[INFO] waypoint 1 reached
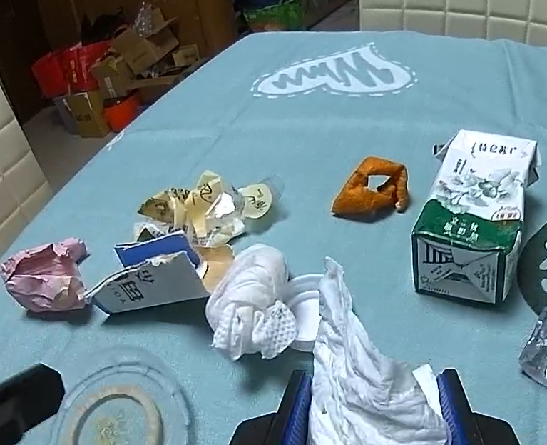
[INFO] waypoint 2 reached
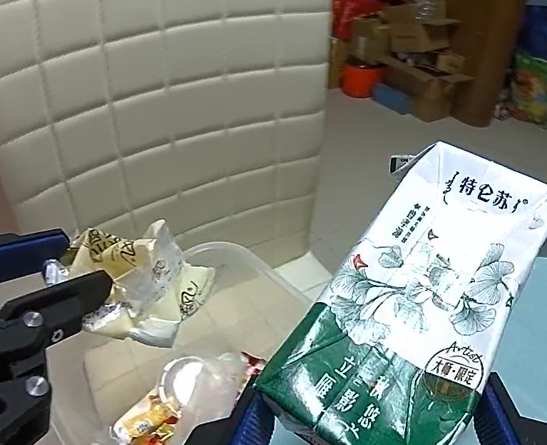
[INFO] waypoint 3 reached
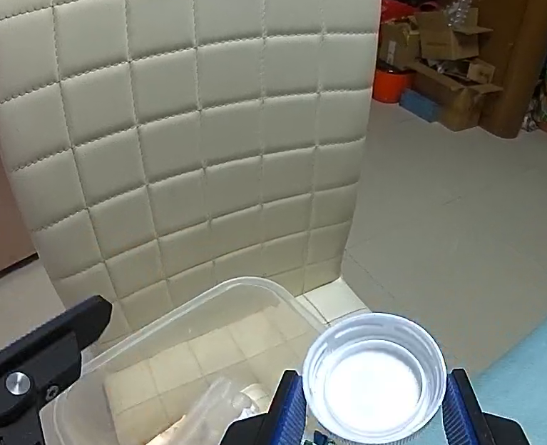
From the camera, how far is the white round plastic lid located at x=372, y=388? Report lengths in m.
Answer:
about 0.121 meters
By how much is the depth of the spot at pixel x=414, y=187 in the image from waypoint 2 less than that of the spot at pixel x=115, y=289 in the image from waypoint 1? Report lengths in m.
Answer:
0.094 meters
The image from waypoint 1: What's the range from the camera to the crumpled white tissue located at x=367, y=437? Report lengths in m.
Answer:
about 0.088 meters
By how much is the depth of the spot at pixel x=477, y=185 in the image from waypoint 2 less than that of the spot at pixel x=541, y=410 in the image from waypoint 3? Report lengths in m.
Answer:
0.062 meters
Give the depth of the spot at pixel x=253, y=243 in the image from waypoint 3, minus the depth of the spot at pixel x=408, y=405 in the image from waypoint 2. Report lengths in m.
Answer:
0.452 meters
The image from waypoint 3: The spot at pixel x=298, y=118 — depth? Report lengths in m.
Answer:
about 0.460 meters
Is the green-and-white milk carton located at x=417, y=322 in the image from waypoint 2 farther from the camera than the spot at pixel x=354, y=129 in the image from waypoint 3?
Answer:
no
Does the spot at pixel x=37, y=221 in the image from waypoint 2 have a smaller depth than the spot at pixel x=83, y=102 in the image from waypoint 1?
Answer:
yes
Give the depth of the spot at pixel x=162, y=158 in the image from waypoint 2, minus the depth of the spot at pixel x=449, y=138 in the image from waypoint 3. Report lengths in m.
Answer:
-1.467 meters
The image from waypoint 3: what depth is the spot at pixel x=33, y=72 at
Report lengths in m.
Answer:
about 0.313 meters
